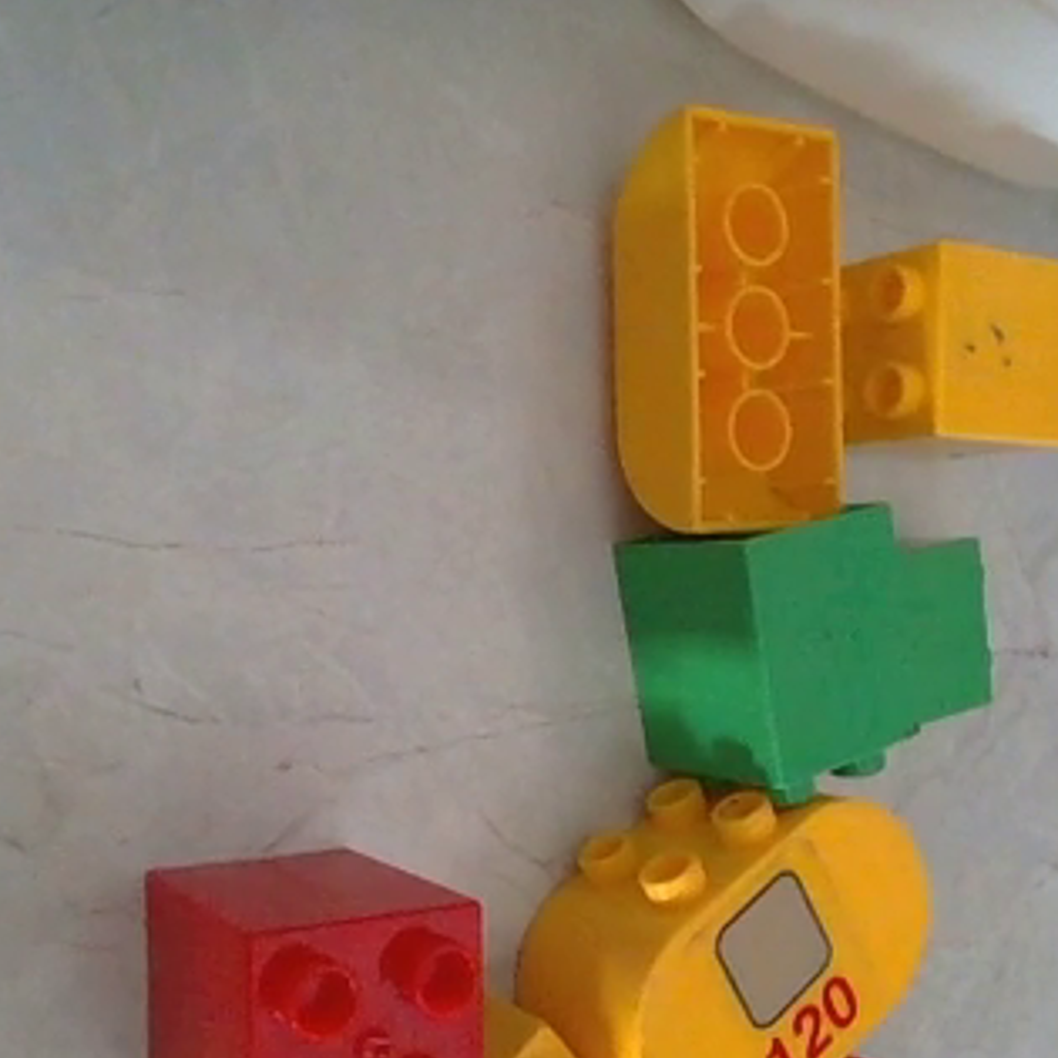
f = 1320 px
Someone named the side of the green brick at (x=804, y=646) that the red block at (x=317, y=1022) is on and got it right. Which side did they name, left or right?

left

Which sits closer to the frame's left border: the green brick at (x=804, y=646) or the red block at (x=317, y=1022)?

the red block

